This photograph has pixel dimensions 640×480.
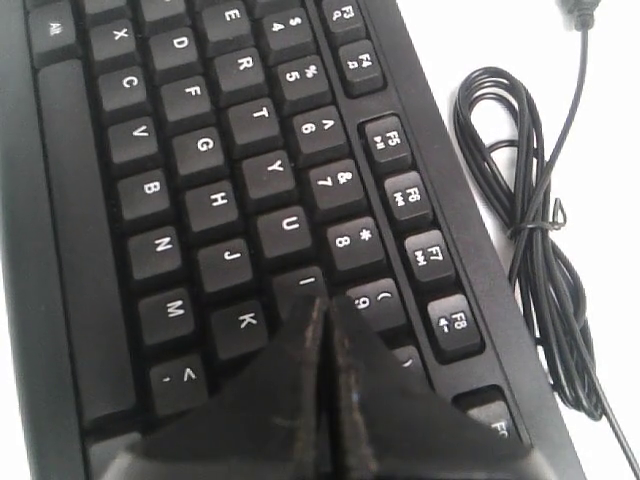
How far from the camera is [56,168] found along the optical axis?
0.157m

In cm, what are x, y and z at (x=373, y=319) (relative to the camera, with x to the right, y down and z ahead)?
(1.5, 2.8, 13.7)

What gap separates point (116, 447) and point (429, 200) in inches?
4.35

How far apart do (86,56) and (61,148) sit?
3.5cm

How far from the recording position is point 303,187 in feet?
0.495

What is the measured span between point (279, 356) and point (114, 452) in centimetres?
7.7

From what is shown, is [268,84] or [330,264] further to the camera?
[268,84]

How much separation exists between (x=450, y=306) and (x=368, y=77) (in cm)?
7.6

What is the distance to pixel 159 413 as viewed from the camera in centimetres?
13.3

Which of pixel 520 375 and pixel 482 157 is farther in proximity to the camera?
pixel 482 157

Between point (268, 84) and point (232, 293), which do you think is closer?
point (232, 293)

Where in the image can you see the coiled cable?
[521, 200]

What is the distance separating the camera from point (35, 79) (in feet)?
0.560

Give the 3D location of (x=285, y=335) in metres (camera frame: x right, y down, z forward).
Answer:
(-0.006, 0.022, 0.094)

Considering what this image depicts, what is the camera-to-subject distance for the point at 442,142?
0.504 ft

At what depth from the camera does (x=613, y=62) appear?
183mm

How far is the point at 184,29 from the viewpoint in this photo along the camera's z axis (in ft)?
0.549

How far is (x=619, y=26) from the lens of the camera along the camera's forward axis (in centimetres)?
18.7
